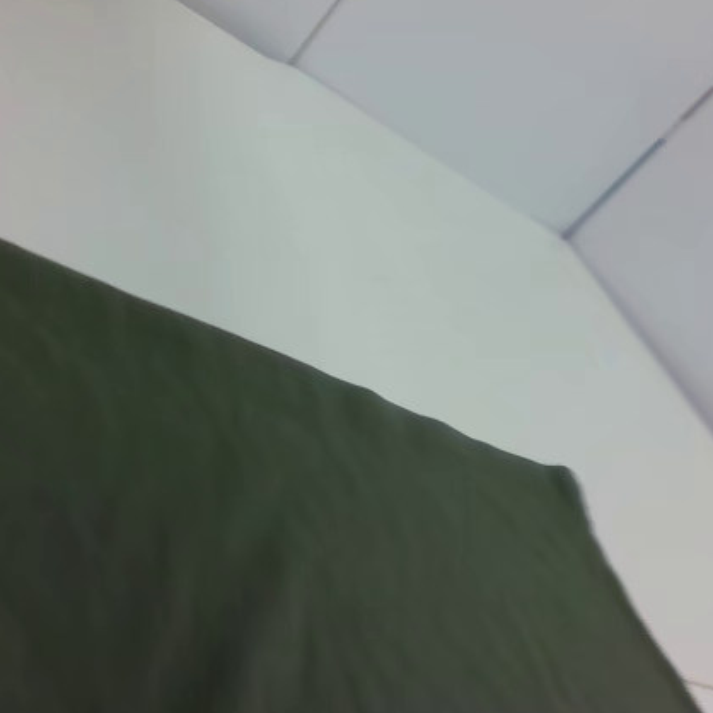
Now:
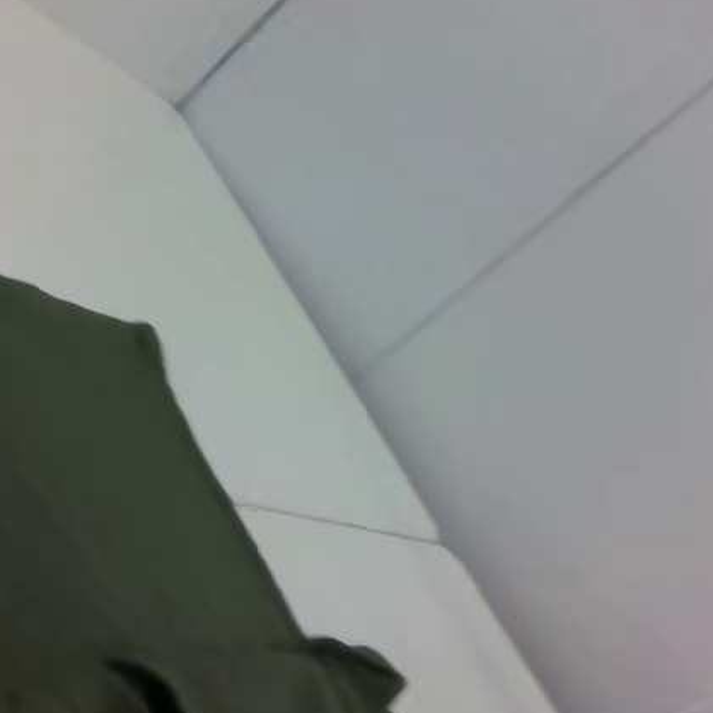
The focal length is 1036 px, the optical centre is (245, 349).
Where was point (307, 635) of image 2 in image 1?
out of view
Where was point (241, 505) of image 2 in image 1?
[691, 682]
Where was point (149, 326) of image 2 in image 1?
[566, 469]
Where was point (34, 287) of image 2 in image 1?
[445, 425]
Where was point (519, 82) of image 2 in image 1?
out of view
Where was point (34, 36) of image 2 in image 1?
[425, 177]
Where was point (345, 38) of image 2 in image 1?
out of view
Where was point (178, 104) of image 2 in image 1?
[565, 234]
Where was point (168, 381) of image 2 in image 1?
[594, 534]
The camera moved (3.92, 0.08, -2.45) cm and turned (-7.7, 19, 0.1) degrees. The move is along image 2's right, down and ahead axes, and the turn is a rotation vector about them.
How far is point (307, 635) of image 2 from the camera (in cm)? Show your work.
Same point in image 1: out of view, so can't triangulate
Depth by eye ≈ 55.7 cm
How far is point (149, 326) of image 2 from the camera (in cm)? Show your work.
Same point in image 1: (566, 469)
Lens distortion: small
With the camera's turn undone = (566, 469) rotated by (7.7, -19, -0.1) degrees = (211, 326)
Disparity in x = 211 - 149 = 62 px
Pixels from centre = 211 - 245 = -34 px
Depth = (focal length * move right - pixels from centre * move ahead) / disparity = (1036 * 3.92 - (-34) * (-2.45)) / 62 = (4061.12 - 83.3) / 62 = 3977.82 / 62 = 64.2 cm
